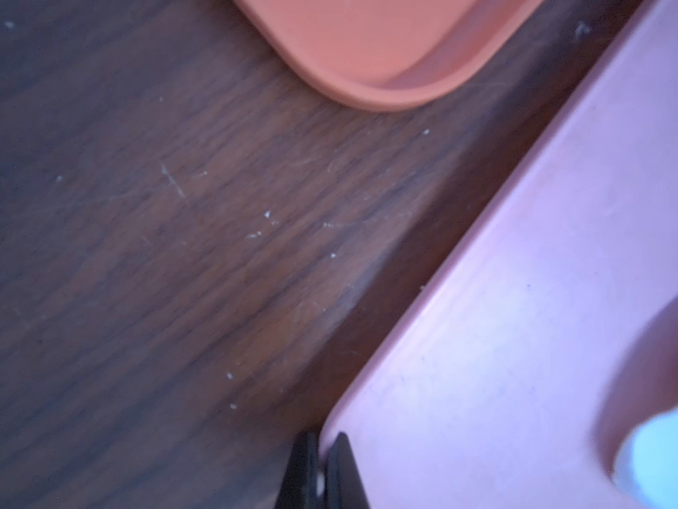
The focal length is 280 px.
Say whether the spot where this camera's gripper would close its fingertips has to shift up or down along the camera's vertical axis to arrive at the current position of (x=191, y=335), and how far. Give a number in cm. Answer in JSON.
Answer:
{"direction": "up", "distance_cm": 3.0}

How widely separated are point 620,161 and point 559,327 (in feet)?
0.174

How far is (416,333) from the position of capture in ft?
0.293

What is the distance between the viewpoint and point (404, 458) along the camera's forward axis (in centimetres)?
9.5

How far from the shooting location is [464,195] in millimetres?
91

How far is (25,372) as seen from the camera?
0.228 ft

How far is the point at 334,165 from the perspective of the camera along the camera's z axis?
0.264 feet

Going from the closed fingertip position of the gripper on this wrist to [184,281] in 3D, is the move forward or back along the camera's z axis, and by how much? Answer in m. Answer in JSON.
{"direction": "back", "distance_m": 0.018}

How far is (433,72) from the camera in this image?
8.2 centimetres

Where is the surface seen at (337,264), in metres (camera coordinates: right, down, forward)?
(-0.001, 0.003, 0.085)

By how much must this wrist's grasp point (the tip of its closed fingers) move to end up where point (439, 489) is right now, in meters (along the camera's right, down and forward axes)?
(0.042, 0.024, 0.006)

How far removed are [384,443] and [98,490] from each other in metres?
0.089

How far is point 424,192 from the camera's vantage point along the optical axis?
8.8 centimetres

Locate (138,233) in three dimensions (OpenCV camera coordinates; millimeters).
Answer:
(-53, -5, 71)

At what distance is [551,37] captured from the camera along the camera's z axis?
90 mm

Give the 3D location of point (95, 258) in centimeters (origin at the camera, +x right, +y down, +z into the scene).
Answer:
(-6.4, 0.1, 7.0)

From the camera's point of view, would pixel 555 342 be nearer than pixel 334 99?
No

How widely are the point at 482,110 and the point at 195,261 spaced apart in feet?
0.303

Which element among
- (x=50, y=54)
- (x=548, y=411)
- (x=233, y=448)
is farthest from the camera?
(x=548, y=411)

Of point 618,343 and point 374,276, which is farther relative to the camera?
point 618,343

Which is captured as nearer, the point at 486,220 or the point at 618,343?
the point at 486,220

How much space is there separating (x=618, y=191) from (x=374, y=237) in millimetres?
83

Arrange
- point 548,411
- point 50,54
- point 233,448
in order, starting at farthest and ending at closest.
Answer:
point 548,411 > point 233,448 > point 50,54

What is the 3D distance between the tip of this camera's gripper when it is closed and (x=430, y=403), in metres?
0.038

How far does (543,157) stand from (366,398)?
0.085 meters

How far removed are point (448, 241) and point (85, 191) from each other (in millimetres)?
102

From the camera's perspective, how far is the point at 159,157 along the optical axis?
7.0 cm
